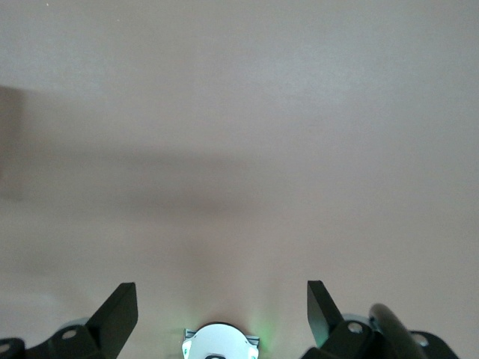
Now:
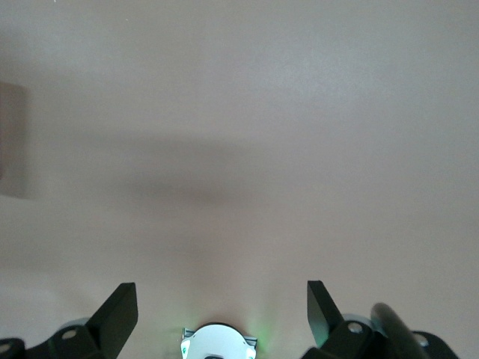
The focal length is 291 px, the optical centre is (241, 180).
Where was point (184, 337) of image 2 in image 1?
[185, 338]
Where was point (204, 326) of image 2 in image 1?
[205, 326]
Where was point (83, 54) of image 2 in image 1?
[76, 56]
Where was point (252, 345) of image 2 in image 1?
[254, 345]
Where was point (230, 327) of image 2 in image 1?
[231, 326]
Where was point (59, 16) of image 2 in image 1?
[52, 19]
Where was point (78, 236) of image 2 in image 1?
[76, 238]
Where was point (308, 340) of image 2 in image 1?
[309, 340]
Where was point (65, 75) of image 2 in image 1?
[59, 77]
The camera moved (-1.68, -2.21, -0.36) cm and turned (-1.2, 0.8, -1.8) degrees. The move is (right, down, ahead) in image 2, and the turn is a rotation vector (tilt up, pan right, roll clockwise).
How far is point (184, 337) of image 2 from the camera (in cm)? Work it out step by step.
Match in image 1: (185, 338)
Lens distortion: small
With the camera's turn undone = (185, 338) rotated by (1.2, -0.8, 1.8) degrees = (177, 329)
Parallax in y = 329 - 337 = -8 px, too small to triangulate
Depth ≈ 73.9 cm
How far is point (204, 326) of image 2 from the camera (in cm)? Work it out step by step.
Match in image 1: (205, 326)
Lens distortion: small
With the camera's turn undone = (205, 326) rotated by (1.2, -0.8, 1.8) degrees = (197, 317)
Parallax in y = 317 - 326 = -9 px, too small to triangulate
Depth ≈ 72.5 cm
